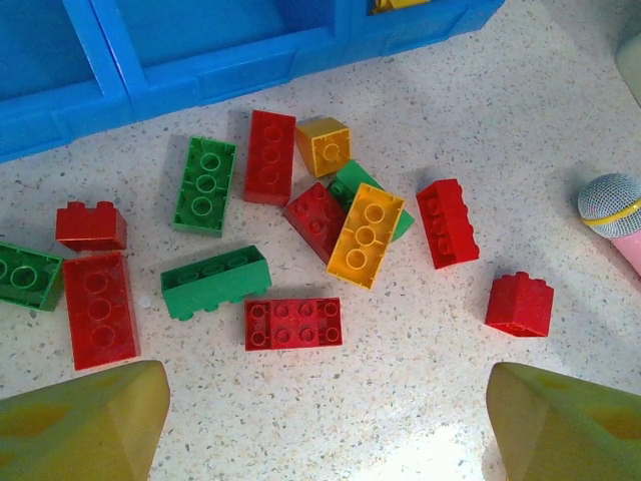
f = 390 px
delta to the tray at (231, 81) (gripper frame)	left by 64 mm, up by 49 mm and forward by 211 mm
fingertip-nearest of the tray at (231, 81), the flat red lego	the flat red lego
